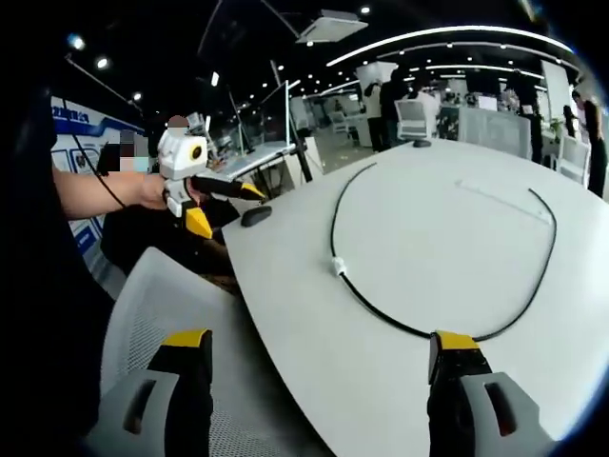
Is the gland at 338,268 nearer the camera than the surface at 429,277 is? no
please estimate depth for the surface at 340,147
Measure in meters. 4.38 m from the camera.
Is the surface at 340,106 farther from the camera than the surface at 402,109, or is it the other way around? The surface at 340,106 is the more distant one.
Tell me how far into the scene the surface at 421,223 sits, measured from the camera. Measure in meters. The camera is 0.36 m from the surface at 421,223.
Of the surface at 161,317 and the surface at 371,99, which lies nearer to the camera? I'd say the surface at 161,317.
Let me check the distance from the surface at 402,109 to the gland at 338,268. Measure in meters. approx 2.76 m
